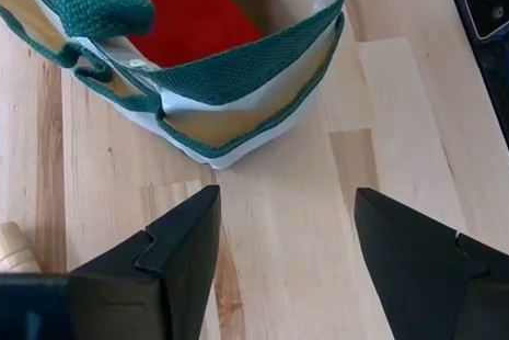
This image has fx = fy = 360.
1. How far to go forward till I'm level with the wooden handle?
In the pointing direction, the distance still to close between the jaws and the wooden handle is 82 mm.
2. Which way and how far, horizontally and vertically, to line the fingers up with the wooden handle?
The in-plane displacement between the gripper axis and the wooden handle amounts to 161 mm left and 70 mm down.
